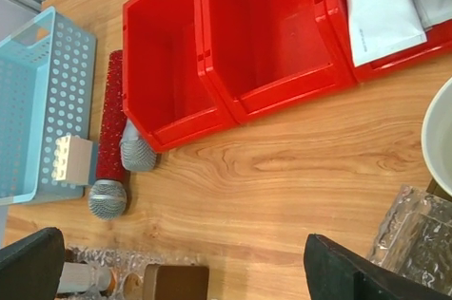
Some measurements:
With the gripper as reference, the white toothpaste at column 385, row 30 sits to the right.
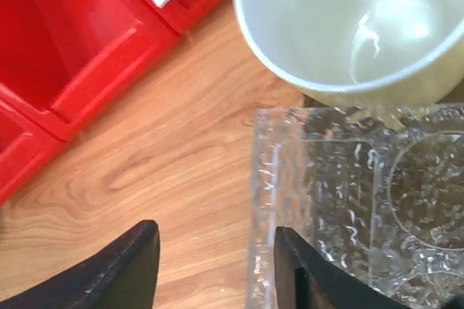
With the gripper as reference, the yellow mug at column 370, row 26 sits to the right.
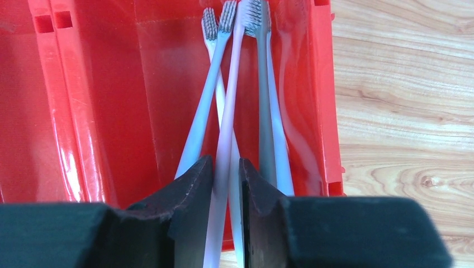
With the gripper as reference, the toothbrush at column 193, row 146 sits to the left.
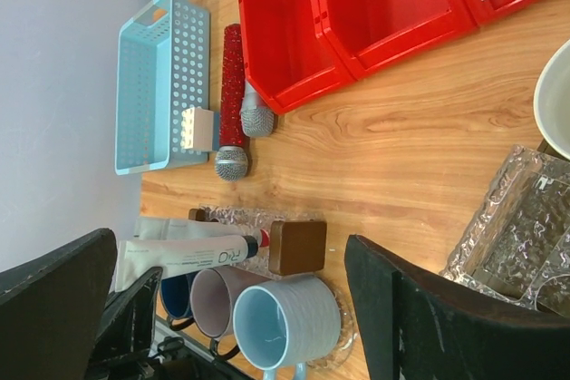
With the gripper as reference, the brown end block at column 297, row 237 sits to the right.
